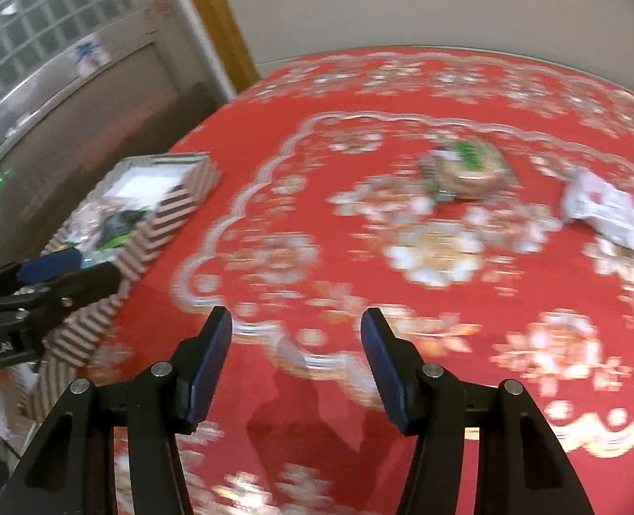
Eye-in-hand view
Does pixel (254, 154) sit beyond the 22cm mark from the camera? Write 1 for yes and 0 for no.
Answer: 1
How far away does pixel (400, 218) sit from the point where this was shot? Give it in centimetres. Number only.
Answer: 20.1
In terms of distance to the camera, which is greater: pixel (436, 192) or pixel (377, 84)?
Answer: pixel (377, 84)
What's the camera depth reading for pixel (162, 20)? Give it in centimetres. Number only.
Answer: 44.0
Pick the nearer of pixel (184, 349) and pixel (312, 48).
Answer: pixel (184, 349)
